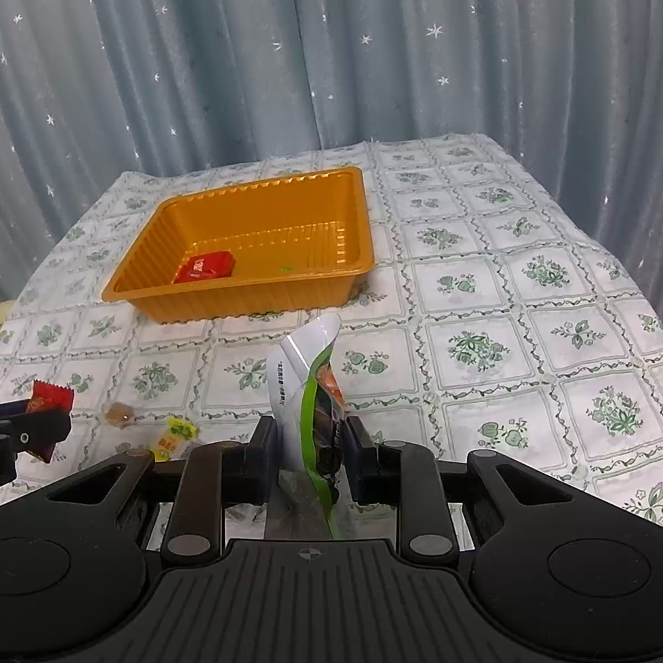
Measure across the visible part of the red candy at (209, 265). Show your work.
Physical size ≈ 6.7 cm
Edges: (179, 270), (234, 262)
Size in pixels = sqrt((234 - 179)^2 + (270 - 262)^2) = 56 px
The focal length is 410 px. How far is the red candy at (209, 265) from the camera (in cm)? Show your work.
Depth = focal length * physical size / size in pixels = 410 * 6.7 / 56 = 49.1 cm
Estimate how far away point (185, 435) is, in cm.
32.0
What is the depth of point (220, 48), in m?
0.684
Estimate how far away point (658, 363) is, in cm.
27.5
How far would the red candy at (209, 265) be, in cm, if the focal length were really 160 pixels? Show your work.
Depth = focal length * physical size / size in pixels = 160 * 6.7 / 56 = 19.1 cm
